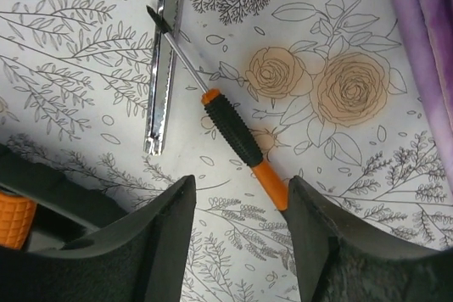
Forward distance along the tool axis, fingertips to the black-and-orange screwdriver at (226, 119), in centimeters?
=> approx. 3.4cm
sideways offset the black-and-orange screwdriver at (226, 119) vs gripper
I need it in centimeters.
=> left by 0.7cm
